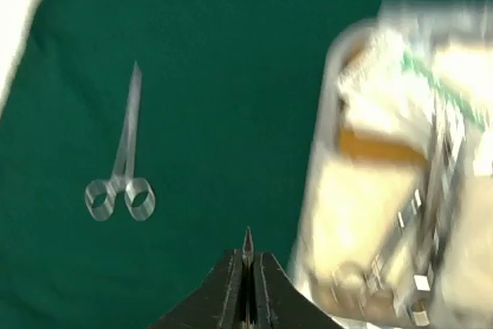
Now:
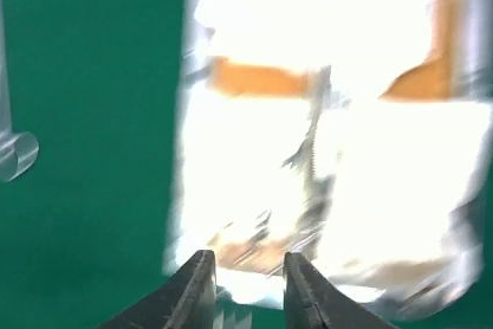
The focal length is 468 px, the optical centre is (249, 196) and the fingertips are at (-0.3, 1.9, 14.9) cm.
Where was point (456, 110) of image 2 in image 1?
out of view
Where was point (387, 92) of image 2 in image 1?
out of view
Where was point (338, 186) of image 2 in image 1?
[451, 245]
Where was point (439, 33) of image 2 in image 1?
out of view
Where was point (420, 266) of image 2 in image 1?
out of view
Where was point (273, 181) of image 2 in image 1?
[389, 237]
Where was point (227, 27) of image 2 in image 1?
[360, 103]
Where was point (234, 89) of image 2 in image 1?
[361, 156]
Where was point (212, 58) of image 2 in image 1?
[340, 128]
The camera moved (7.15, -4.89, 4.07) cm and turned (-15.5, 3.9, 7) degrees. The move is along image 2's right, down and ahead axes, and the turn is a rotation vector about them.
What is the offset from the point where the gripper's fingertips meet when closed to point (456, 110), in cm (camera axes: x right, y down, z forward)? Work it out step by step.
In image 1: out of view, so can't triangulate
Estimated depth ≈ 26.3 cm
Right of the camera ≈ 11.8 cm
Down from the camera ≈ -4.8 cm
From the fingertips = (right, down, depth) - fingertips = (11.8, -4.8, 26.3) - (-0.3, 1.9, 14.9) = (12.1, -6.7, 11.4) cm
Would the fingertips close on that exact spot? no
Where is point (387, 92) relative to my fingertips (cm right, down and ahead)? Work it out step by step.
In image 1: out of view, so can't triangulate
Estimated depth ≈ 28.9 cm
Right of the camera = (x - centre x) * depth / focal length = (387 - 249) * 28.9 / 468 = 8.5 cm
Down from the camera = (y - centre y) * depth / focal length = (92 - 196) * 28.9 / 468 = -6.4 cm
From the fingertips = (right, down, depth) - fingertips = (8.5, -6.4, 28.9) - (-0.3, 1.9, 14.9) = (8.8, -8.3, 14.0) cm
Would the fingertips close on that exact spot? no
